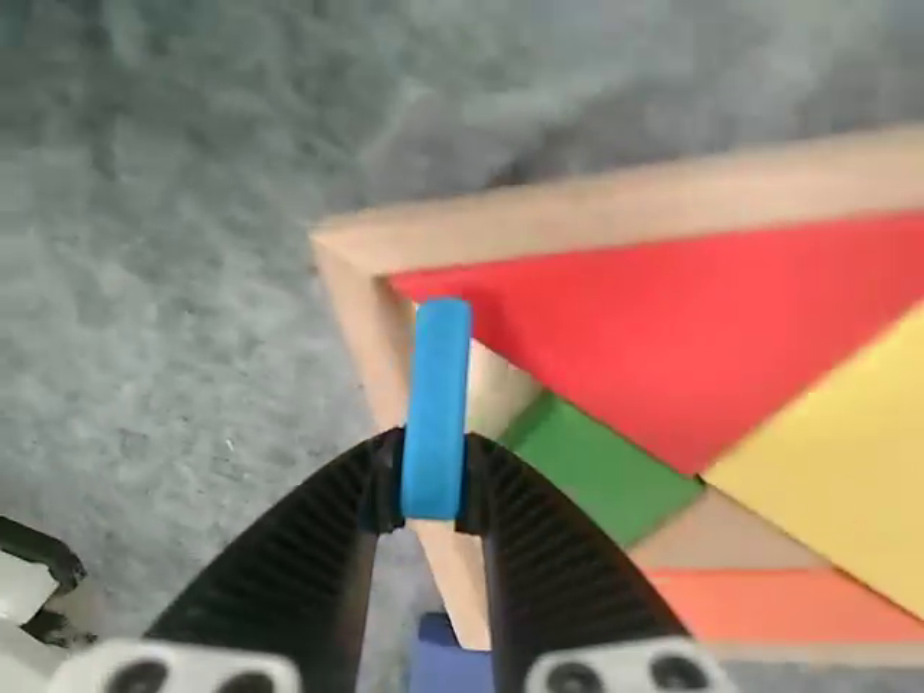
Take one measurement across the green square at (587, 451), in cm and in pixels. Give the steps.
Actual size ≈ 3.8 cm
Endpoints: (532, 404), (667, 519)
Apparent size = √((667 − 532)² + (519 − 404)²) = 177 px
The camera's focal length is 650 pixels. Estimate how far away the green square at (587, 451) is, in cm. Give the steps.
Depth = focal length × actual size / apparent size = 650 × 3.8 / 177 = 14.0 cm
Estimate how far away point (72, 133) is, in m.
0.124
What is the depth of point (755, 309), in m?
0.112
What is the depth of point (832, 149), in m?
0.100
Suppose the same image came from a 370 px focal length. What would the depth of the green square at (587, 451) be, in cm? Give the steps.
Depth = focal length × actual size / apparent size = 370 × 3.8 / 177 = 7.9 cm
